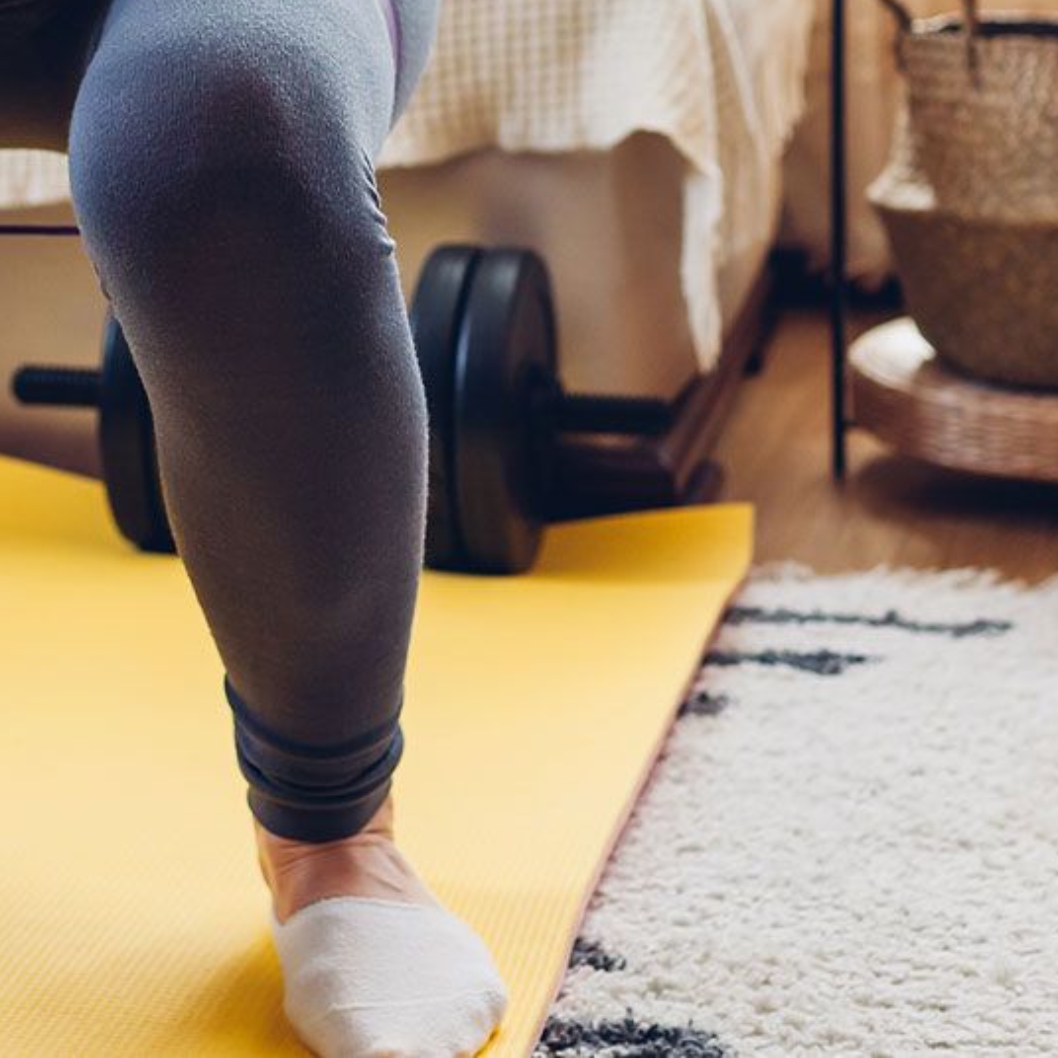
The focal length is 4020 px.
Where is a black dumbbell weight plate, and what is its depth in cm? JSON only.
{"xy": [502, 411], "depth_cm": 238.5}
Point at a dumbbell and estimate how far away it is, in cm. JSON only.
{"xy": [462, 399], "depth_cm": 239.1}
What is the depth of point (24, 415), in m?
2.71
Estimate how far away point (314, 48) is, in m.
1.74
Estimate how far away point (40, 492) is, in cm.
263.9
